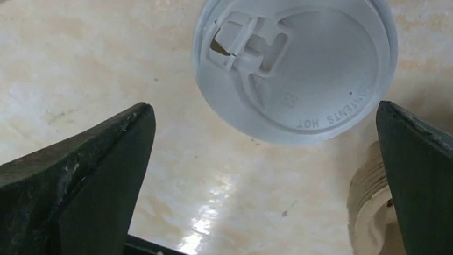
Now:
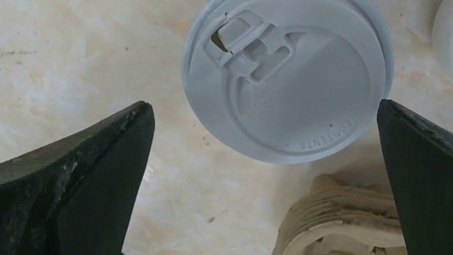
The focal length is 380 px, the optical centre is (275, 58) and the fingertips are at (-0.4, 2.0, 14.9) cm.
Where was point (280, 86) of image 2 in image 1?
[290, 71]
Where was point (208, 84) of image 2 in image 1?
[223, 90]
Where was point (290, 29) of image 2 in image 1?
[280, 16]
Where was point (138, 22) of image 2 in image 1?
[158, 53]
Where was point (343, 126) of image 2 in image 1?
[362, 90]
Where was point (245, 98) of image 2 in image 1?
[262, 92]
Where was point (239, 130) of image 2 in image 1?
[268, 123]
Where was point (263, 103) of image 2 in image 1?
[280, 92]
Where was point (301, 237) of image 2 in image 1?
[367, 206]
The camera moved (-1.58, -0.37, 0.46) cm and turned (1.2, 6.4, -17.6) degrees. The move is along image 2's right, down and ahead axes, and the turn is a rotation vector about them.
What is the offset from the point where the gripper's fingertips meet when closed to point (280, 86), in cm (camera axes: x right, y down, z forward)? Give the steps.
In image 1: (290, 71)
Lens distortion: small
Without the rotation = (290, 71) rotated by (-1.2, -6.4, 17.6) degrees = (242, 76)
Shift in x = 242 - 280 = -38 px
Pixels from centre = 242 - 275 = -33 px
Depth = (focal length · move right - pixels from centre · move ahead) / shift = (380 · (-1.58) - (-33) · 0.46) / (-38) = (-600.4 - (-15.18)) / (-38) = -585.22 / (-38) = 15.4 cm
Right of the camera = (x - centre x) · depth / focal length = (280 - 275) · 15.4 / 380 = 0.2 cm
Down from the camera = (y - centre y) · depth / focal length = (86 - 58) · 15.4 / 380 = 1.1 cm
Offset = (right, down, depth) - fingertips = (0.2, 1.1, 15.4) - (-0.4, 2.0, 14.9) = (0.6, -0.9, 0.5) cm
Between the fingers? maybe
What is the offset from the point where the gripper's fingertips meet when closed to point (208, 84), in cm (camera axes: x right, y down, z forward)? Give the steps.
In image 1: (223, 90)
Lens distortion: small
Without the rotation = (223, 90) rotated by (-1.2, -6.4, 17.6) degrees = (171, 75)
Shift in x = 171 - 208 = -37 px
Pixels from centre = 171 - 275 = -104 px
Depth = (focal length · move right - pixels from centre · move ahead) / shift = (380 · (-1.58) - (-104) · 0.46) / (-37) = (-600.4 - (-47.84)) / (-37) = -552.56 / (-37) = 14.9 cm
Right of the camera = (x - centre x) · depth / focal length = (208 - 275) · 14.9 / 380 = -2.6 cm
Down from the camera = (y - centre y) · depth / focal length = (84 - 58) · 14.9 / 380 = 1.0 cm
Offset = (right, down, depth) - fingertips = (-2.6, 1.0, 14.9) - (-0.4, 2.0, 14.9) = (-2.2, -1.0, 0.0) cm
Between the fingers? maybe
